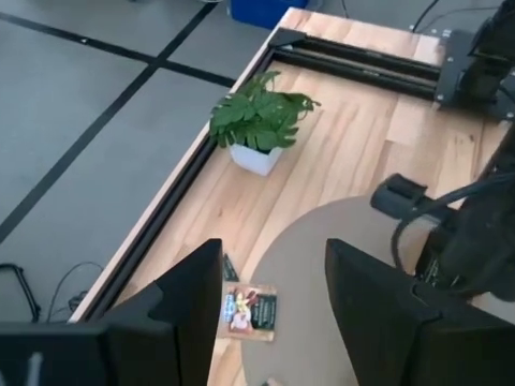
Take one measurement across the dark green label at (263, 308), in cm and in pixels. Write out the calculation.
Physical span ≈ 4.0 cm
Edges: (263, 295), (263, 329)
Span in the image = 329 − 295 = 34 px
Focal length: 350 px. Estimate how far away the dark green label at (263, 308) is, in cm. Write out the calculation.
Depth = focal length × physical span / span in the image = 350 × 4.0 / 34 = 41.2 cm
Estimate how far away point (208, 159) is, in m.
0.564
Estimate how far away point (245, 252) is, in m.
0.475
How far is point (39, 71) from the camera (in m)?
2.067
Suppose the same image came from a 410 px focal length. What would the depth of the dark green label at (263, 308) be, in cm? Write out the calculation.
Depth = focal length × physical span / span in the image = 410 × 4.0 / 34 = 48.2 cm
